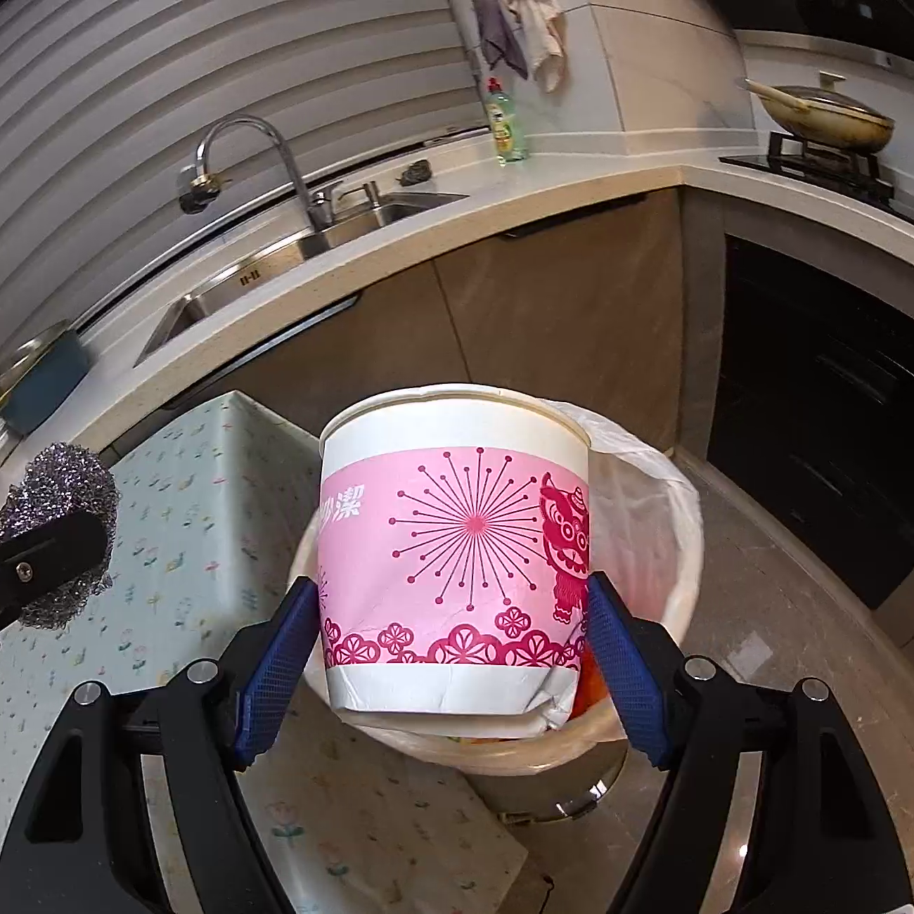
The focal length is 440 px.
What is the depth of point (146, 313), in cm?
80.7
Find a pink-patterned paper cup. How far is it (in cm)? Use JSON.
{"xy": [454, 509], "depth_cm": 10.5}
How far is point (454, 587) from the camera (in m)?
0.098
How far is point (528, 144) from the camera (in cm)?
84.6
